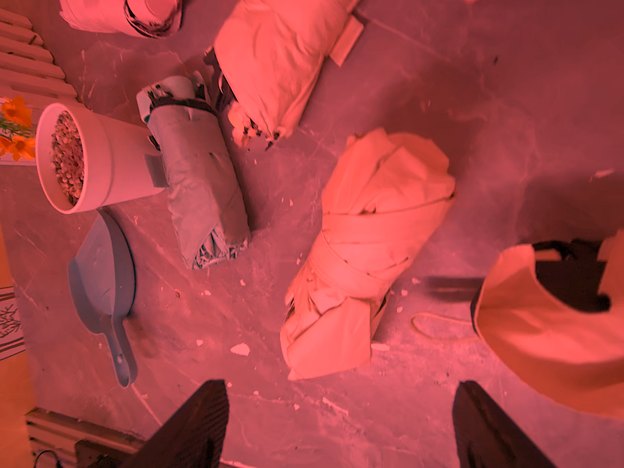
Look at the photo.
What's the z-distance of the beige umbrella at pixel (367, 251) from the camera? 19.1 cm.
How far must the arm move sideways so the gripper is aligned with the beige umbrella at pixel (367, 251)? Right by 1.9 cm.
